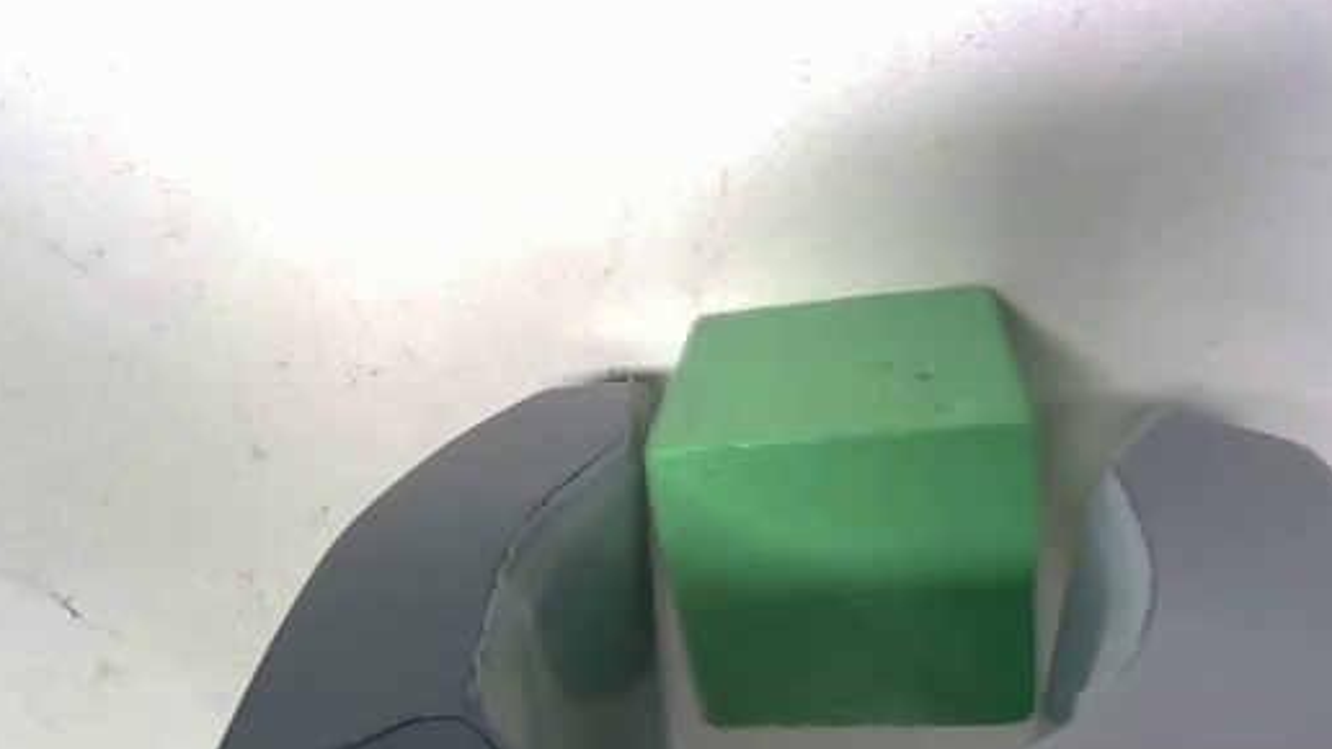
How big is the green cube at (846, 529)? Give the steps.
True size ≈ 5.4 cm
Opposite edges: (839, 299), (852, 725)
Size in pixels = sqrt((852 - 839)^2 + (725 - 299)^2) = 426 px
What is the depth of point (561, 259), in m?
0.14
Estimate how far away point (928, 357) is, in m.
0.11
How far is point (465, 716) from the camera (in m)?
0.07
